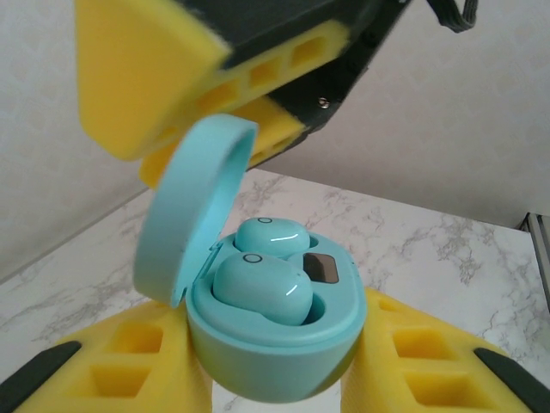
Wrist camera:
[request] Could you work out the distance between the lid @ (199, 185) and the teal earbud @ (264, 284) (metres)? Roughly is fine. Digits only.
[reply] 0.02
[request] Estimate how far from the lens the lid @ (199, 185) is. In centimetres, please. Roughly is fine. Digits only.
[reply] 5
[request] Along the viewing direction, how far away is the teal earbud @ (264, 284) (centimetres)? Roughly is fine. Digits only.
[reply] 6
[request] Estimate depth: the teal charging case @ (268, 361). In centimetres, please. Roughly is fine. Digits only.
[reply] 6
